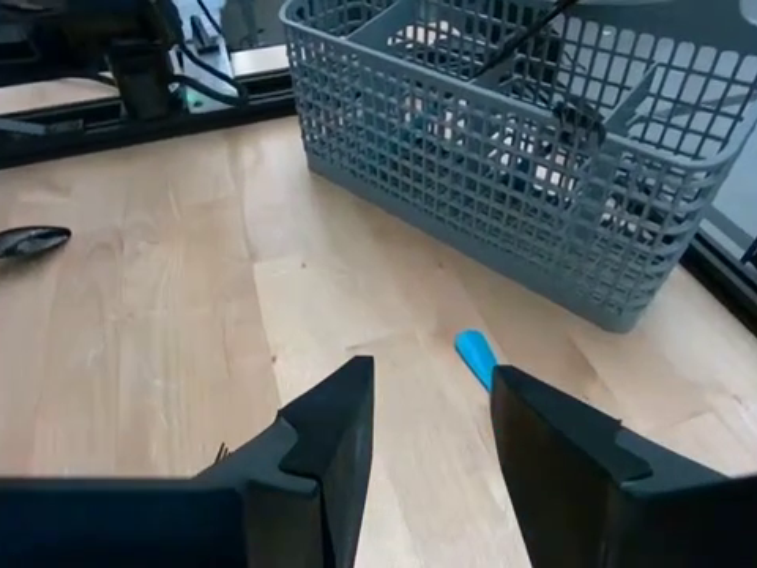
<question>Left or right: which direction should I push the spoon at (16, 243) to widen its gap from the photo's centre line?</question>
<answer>left</answer>
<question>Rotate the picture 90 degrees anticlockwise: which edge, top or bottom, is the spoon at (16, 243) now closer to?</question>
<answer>bottom</answer>
